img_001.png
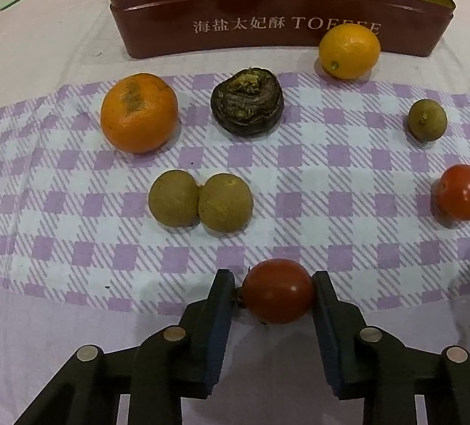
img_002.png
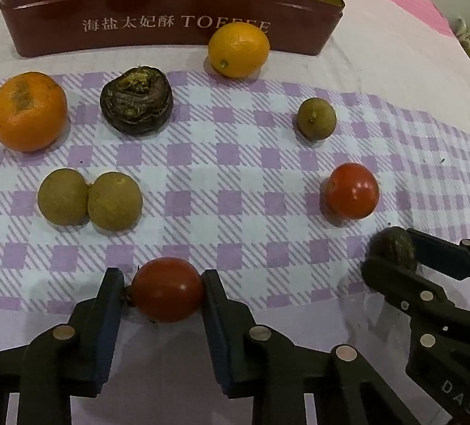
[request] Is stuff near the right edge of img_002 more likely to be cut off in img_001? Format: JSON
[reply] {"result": "yes"}
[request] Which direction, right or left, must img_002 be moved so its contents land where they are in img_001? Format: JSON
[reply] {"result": "right"}
